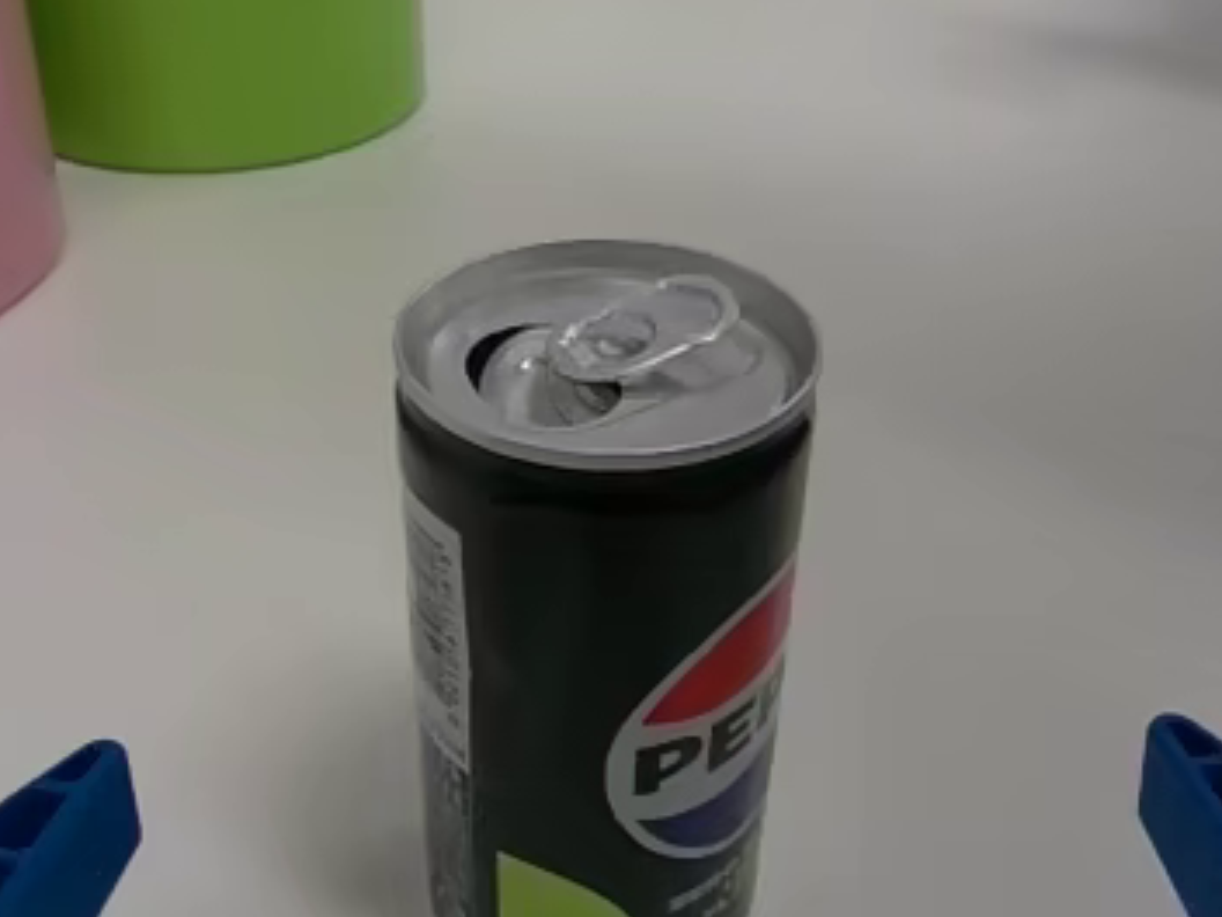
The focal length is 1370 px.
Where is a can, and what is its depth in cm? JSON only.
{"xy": [605, 623], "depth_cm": 15.8}
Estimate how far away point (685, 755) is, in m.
0.17
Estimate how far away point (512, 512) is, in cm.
15.2
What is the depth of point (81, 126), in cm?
44.0
